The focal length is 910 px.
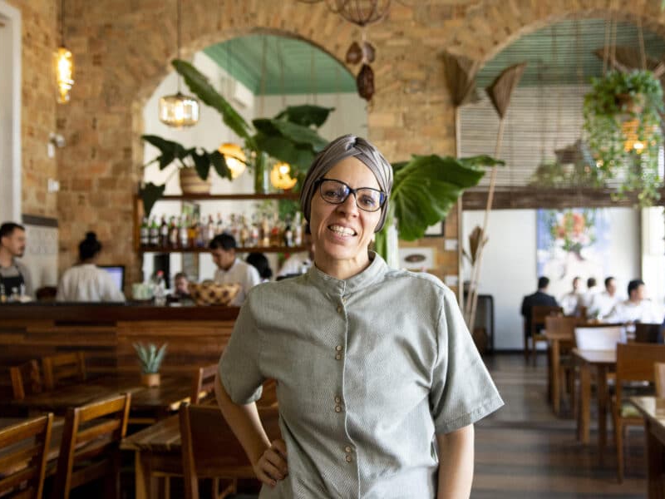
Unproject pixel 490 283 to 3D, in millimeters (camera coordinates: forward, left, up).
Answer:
(16038, -2784, -592)

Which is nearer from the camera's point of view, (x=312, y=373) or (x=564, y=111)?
(x=312, y=373)

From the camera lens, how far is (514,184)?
35.9 ft

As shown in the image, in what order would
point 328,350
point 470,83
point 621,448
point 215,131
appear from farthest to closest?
point 215,131 → point 470,83 → point 621,448 → point 328,350

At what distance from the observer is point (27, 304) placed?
609cm

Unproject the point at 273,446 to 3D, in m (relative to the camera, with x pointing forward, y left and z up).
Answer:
(1.65, 0.11, -0.36)

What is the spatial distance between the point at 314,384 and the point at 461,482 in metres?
0.31

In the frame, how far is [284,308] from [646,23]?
28.3 feet

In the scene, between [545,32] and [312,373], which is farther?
[545,32]

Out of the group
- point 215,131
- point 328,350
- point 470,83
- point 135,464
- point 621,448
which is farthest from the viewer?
point 215,131

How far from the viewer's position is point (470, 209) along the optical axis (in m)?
11.4

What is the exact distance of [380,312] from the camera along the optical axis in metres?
1.58

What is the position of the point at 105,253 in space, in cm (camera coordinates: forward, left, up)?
(945, 235, -4)

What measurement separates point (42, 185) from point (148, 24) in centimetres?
204

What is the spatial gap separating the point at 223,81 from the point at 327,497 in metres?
12.8

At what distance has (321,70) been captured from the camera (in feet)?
49.2

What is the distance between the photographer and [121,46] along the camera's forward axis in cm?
968

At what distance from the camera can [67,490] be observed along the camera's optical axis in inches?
134

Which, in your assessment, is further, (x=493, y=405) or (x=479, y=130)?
(x=479, y=130)

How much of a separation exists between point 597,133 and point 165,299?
14.8 ft

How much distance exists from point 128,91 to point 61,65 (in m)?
2.44

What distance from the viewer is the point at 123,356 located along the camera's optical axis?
5876 millimetres

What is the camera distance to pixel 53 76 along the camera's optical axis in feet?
31.0
